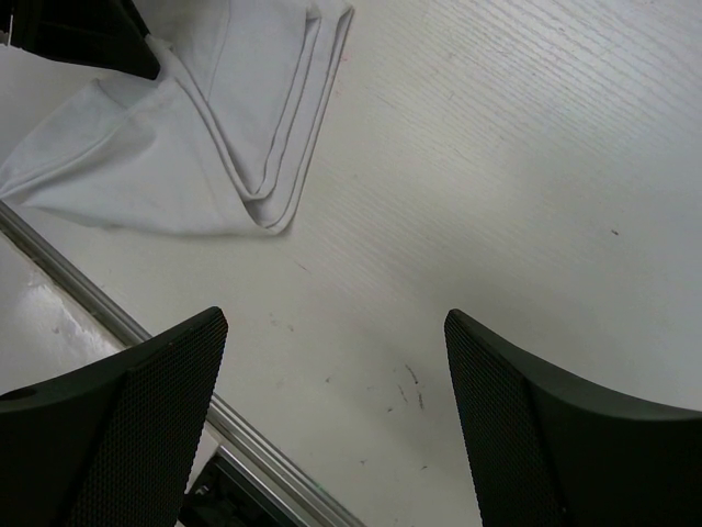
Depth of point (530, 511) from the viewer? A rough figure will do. 8 cm or so.
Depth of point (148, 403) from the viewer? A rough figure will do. 9 cm or so.
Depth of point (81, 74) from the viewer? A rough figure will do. 37 cm or so.
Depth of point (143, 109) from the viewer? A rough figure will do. 36 cm or so.
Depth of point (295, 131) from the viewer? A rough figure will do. 31 cm or so.
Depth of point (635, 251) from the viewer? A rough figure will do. 25 cm or so.
